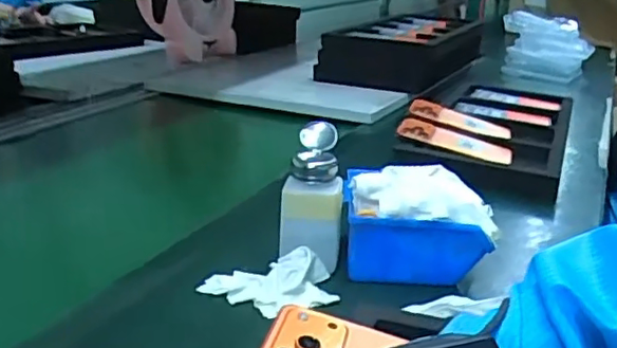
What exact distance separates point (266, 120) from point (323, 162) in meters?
0.538

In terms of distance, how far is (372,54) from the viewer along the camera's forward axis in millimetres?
1175

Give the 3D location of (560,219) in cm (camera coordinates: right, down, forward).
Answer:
(31.3, 5.7, 76.9)

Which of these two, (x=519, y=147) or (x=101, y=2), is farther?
(x=101, y=2)

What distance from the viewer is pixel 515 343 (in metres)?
0.321

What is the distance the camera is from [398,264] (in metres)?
0.564

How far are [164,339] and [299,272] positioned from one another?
0.385 feet

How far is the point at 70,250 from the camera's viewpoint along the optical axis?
0.978 metres

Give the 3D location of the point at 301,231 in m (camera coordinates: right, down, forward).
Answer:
(-0.005, 0.050, 0.561)

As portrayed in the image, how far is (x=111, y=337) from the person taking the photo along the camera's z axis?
0.490 meters

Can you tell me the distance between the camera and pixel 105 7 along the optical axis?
5.352 feet

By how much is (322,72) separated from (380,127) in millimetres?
228

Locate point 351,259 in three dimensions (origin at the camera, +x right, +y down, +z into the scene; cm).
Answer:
(3.9, 7.7, 57.4)

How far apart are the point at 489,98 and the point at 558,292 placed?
80.9cm

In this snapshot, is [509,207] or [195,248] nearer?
[195,248]

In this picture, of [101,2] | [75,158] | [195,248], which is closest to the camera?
[195,248]

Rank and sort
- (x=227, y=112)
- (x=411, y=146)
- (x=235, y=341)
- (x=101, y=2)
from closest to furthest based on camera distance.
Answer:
(x=235, y=341) → (x=411, y=146) → (x=227, y=112) → (x=101, y=2)

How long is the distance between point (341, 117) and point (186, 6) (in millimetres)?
443

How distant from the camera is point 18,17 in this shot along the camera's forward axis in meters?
1.688

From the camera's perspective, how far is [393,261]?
0.564 meters

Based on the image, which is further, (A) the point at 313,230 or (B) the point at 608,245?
(A) the point at 313,230

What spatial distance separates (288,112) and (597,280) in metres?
0.785

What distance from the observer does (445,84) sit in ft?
4.643
